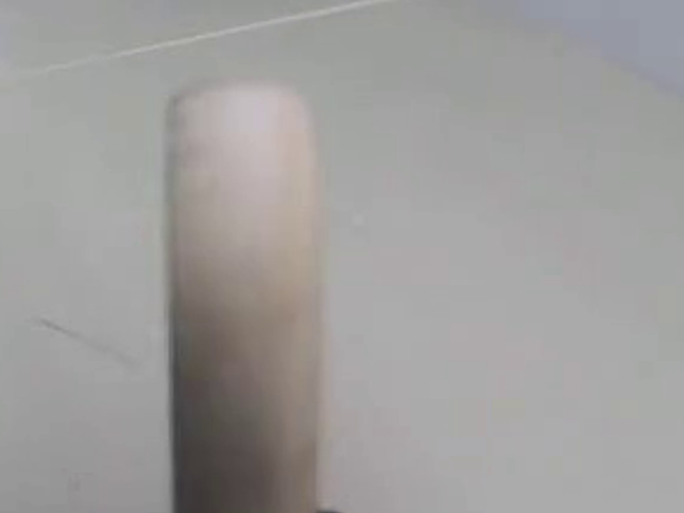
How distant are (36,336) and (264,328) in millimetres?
426

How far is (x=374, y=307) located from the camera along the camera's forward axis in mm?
485

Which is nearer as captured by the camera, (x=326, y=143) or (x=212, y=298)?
(x=212, y=298)

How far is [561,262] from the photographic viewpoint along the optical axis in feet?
1.662

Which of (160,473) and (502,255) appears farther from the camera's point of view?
(502,255)

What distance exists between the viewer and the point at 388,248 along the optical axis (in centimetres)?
53.0

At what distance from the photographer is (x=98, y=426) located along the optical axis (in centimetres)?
42.4

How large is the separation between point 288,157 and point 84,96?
691 mm

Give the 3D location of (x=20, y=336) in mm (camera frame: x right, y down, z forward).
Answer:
(-136, 34, 485)

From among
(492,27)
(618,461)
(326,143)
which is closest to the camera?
(618,461)

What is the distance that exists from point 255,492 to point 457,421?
1.105ft

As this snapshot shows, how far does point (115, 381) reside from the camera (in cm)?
44.9

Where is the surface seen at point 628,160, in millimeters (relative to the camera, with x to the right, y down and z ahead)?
(137, -46, 589)

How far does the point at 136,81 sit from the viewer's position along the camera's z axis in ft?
2.501

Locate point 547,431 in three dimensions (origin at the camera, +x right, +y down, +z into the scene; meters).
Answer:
(0.068, 0.059, 0.403)

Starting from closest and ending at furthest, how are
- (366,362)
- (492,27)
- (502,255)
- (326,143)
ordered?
(366,362), (502,255), (326,143), (492,27)

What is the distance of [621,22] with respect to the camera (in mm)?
699

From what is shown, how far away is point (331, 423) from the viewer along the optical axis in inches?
16.36

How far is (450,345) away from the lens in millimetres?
455

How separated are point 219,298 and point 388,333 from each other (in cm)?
39.1

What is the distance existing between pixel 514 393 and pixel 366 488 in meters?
0.072

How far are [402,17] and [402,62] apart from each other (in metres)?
0.090
